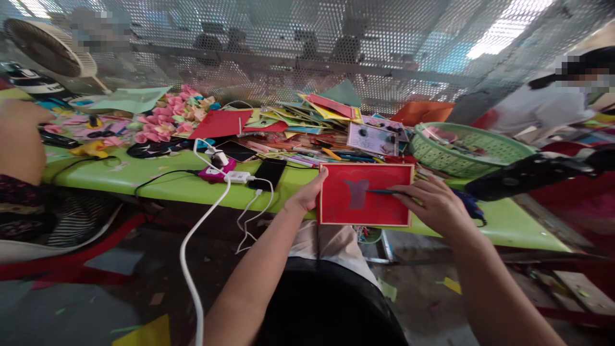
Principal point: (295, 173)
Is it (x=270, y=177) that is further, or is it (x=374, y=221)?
(x=270, y=177)

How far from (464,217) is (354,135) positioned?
15.21 inches

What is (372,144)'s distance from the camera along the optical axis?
1.723 ft

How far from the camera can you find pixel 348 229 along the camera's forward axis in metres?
0.575

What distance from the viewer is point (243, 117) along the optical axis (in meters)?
0.603

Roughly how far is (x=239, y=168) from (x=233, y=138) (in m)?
0.199

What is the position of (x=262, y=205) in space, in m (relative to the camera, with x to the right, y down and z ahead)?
(-0.078, 0.101, 0.359)

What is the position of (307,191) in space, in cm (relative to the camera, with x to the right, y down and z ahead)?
(2.5, 5.1, 31.7)

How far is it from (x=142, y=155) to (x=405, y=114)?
0.979m

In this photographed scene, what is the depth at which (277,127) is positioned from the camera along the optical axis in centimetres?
49.1

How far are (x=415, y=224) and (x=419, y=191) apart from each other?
140mm

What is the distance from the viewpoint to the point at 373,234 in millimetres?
1098

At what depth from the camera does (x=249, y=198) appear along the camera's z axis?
1.218ft

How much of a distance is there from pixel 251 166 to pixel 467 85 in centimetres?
81.7

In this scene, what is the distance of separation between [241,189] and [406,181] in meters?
0.382

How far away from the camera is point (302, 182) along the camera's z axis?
0.428m

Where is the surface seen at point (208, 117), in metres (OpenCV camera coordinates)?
(-0.350, -0.296, 0.613)

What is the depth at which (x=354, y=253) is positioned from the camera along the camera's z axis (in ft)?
1.655

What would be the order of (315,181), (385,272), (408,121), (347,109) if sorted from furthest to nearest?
(385,272), (408,121), (347,109), (315,181)

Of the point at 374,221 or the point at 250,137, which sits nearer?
the point at 374,221

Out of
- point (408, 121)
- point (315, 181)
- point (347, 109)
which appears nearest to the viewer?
point (315, 181)

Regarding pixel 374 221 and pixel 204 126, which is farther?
pixel 204 126

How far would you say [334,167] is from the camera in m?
0.340
